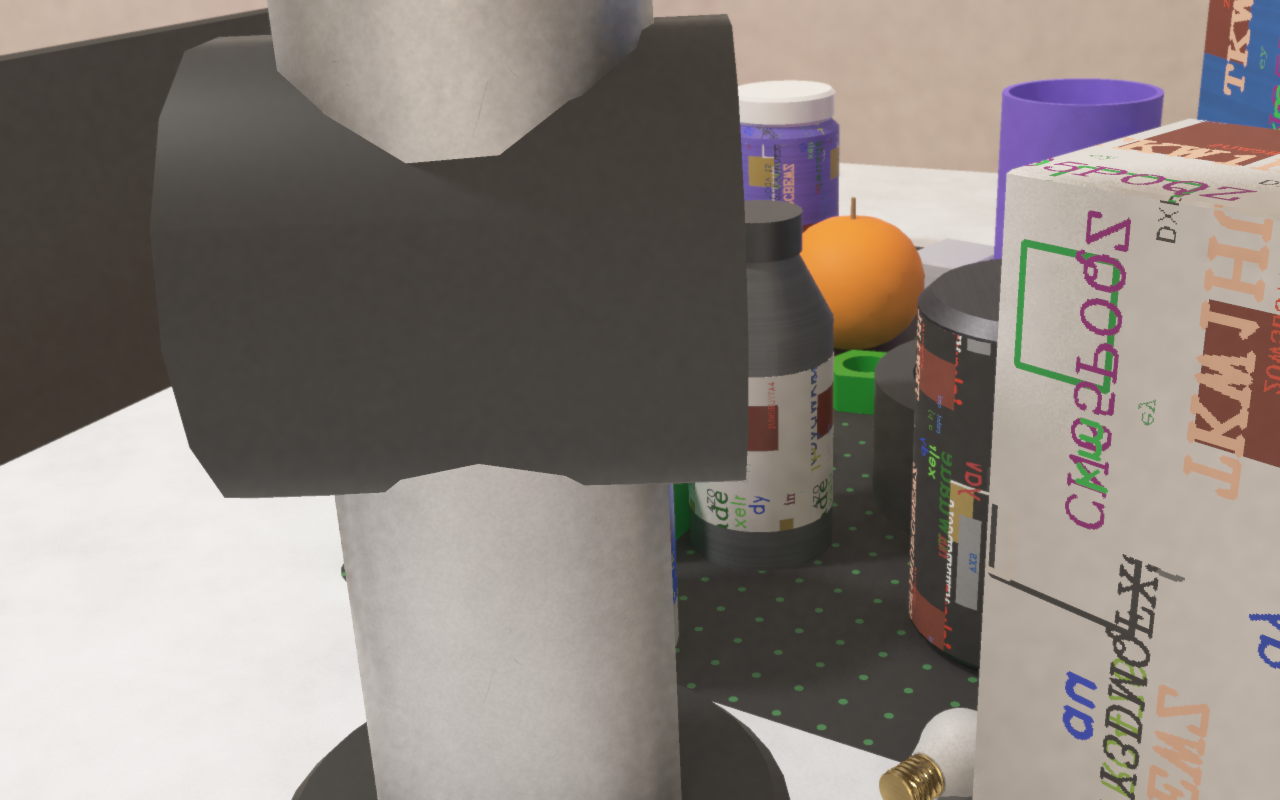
Does the point at [832, 270] lie farther from the camera than the bottle at pixel [781, 412]?

yes

70 centimetres: is the bulb at pixel [937, 761] farther than that from the camera?

no

Depth check: is the point at [739, 609] in front of the point at [1210, 563] from the camera's point of view?

no

I'd like to know the distance between the bottle at pixel [781, 412] and the bulb at pixel [937, 761].

13.9 centimetres

What's the depth to the point at [981, 343]?

37.0 centimetres

From the camera, how far is the point at [388, 413]?

23.3 centimetres

Which is nearer in depth, the point at [701, 369] or the point at [1063, 363]?

the point at [701, 369]

